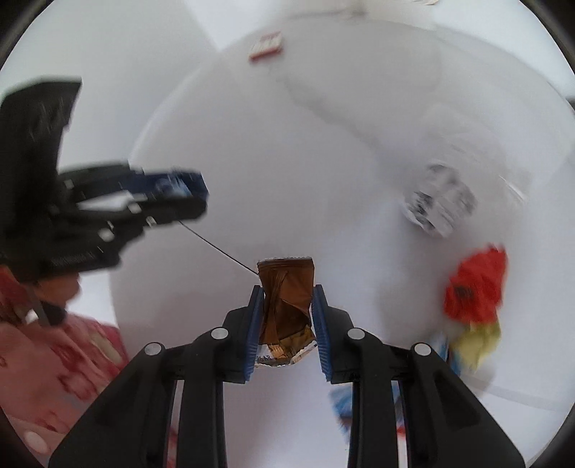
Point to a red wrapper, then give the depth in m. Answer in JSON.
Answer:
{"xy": [474, 288], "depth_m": 0.125}

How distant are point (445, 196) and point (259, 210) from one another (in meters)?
0.180

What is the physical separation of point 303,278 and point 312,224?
0.271 feet

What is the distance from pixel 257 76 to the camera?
12.27 inches

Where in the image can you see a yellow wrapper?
(474, 342)

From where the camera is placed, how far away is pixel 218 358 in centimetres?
7.1

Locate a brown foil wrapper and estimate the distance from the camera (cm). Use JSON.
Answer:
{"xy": [288, 306], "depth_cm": 11.6}

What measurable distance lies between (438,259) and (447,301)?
35mm

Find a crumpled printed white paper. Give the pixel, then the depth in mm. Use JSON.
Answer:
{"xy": [438, 202], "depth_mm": 161}

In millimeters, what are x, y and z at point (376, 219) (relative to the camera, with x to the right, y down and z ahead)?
(76, -15, 177)

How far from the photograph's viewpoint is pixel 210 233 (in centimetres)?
22.8

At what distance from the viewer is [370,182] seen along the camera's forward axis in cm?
18.8

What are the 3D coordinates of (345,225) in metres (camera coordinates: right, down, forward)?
(0.049, -0.010, 0.184)

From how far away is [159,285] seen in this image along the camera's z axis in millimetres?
233

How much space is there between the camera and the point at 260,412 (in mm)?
154

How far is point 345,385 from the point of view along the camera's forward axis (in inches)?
5.64

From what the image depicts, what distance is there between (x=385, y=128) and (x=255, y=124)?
16.4cm

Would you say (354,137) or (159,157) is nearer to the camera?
(354,137)

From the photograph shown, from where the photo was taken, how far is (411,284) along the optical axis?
0.152 metres

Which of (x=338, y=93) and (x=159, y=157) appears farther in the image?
(x=159, y=157)

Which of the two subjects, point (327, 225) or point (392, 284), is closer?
point (392, 284)

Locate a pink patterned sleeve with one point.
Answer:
[65, 360]
